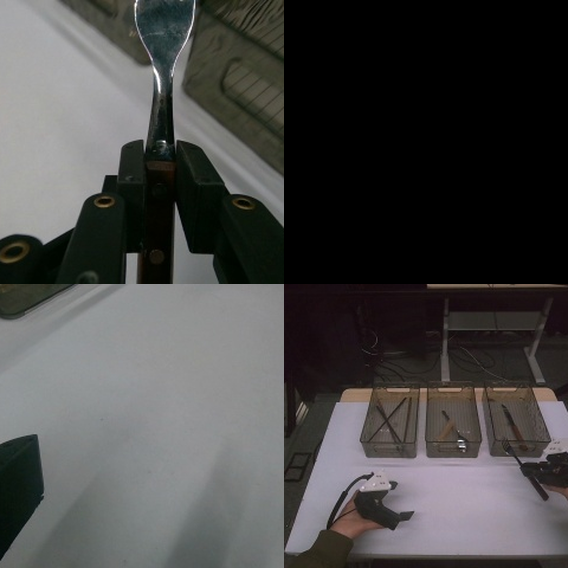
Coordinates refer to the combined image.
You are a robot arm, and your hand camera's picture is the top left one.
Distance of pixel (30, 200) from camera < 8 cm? nope
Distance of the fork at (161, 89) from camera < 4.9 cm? nope
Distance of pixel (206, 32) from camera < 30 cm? yep
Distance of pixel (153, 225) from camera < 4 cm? nope
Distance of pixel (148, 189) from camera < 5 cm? nope
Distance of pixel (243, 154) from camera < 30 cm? yep
